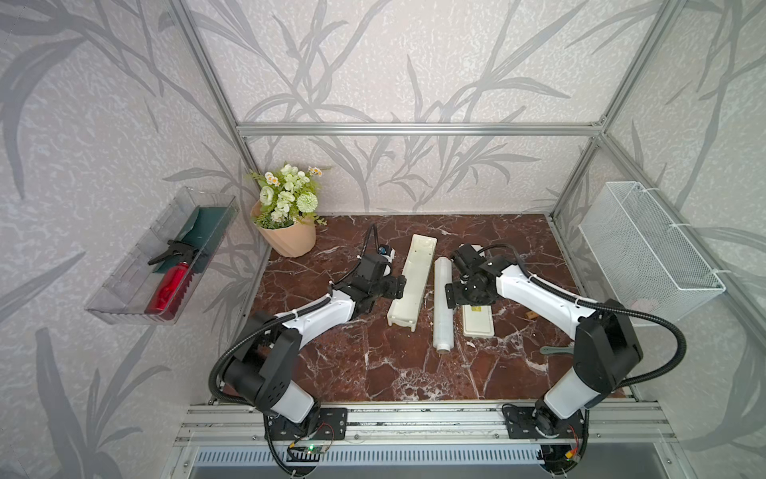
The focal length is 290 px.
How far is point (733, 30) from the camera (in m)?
0.609
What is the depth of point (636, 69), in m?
0.813
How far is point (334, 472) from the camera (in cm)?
69.6
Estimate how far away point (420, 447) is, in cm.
72.7
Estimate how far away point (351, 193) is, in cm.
120.5
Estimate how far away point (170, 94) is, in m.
0.720
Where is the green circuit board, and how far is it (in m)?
(313, 448), 0.720 m
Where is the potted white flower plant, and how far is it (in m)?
(284, 210), 0.885 m
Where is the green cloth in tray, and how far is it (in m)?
(202, 233), 0.740 m
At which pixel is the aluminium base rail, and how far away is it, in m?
(610, 424), 0.764 m
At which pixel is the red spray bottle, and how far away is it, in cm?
(172, 287), 59.6 cm
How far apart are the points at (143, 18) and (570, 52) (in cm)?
105.0
